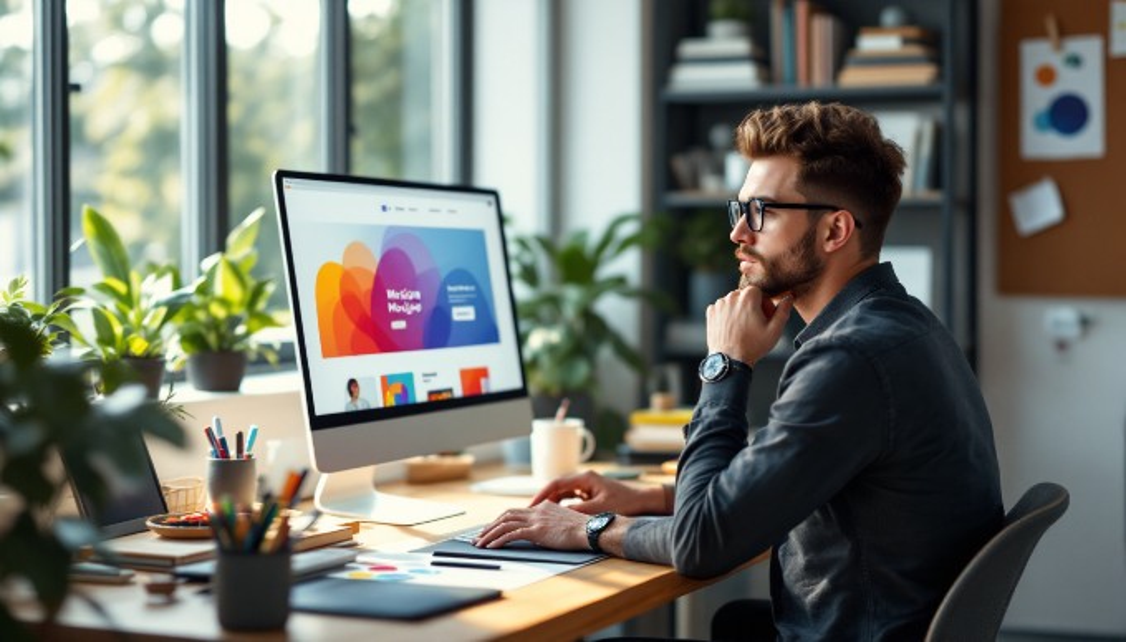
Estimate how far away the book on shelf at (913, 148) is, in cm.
418.4
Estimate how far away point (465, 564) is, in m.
2.010
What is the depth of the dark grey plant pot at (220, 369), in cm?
272.1
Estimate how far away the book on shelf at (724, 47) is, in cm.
431.2
